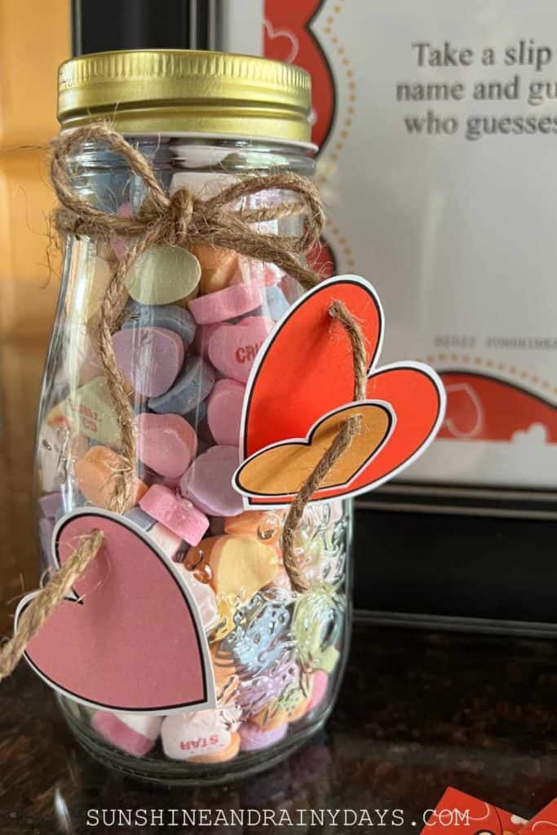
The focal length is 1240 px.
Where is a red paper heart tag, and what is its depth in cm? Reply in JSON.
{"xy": [325, 401], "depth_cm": 23.4}
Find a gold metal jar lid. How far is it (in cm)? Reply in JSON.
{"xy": [185, 94], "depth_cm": 22.2}
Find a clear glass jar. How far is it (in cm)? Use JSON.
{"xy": [81, 438], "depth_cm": 24.9}
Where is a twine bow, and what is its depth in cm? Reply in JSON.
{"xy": [190, 209], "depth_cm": 22.0}
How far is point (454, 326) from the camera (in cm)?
29.8
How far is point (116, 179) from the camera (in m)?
0.241
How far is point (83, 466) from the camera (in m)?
0.246
